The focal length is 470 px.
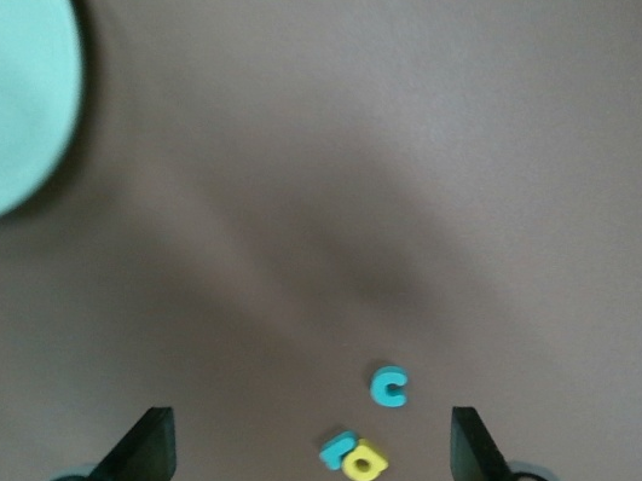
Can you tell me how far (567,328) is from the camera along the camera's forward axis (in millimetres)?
277

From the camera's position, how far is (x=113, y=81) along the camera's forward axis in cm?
27.3

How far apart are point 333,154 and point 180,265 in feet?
0.384

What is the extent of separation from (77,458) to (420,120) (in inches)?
12.90

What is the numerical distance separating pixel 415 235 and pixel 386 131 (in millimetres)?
63

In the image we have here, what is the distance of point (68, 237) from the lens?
298mm

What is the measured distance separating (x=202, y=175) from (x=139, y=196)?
0.137 ft

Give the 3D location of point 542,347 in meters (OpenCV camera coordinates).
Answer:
(0.137, 0.066, 0.282)

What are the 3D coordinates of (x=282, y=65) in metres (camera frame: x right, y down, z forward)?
(-0.021, -0.097, 0.261)

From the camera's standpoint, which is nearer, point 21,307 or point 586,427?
point 586,427

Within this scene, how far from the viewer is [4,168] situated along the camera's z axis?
28.5 cm

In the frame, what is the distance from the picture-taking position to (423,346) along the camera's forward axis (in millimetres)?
290

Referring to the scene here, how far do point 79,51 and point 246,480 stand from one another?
0.293m

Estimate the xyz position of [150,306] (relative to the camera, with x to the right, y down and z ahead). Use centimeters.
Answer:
(-10.9, 4.2, 30.4)

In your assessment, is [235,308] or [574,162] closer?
[574,162]

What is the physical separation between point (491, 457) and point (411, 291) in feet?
0.558

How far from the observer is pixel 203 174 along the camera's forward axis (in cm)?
28.0

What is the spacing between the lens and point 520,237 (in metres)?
0.268

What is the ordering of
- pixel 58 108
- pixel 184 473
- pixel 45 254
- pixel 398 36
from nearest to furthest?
pixel 398 36 → pixel 58 108 → pixel 45 254 → pixel 184 473

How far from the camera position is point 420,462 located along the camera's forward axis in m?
0.310

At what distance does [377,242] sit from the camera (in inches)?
10.94

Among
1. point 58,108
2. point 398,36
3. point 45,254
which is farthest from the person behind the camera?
point 45,254
